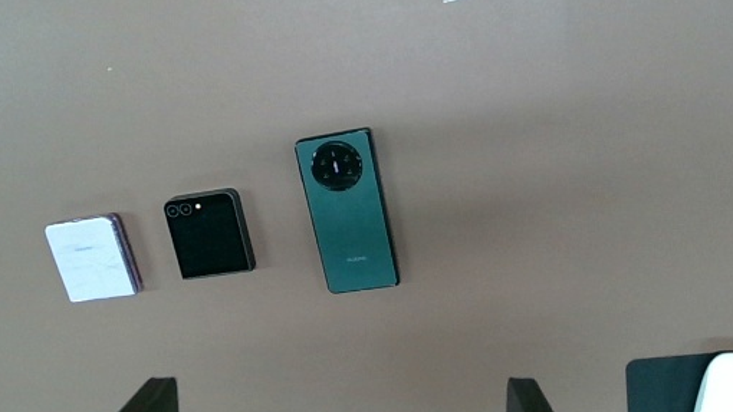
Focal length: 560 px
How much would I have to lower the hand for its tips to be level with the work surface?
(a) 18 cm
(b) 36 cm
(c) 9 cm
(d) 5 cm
b
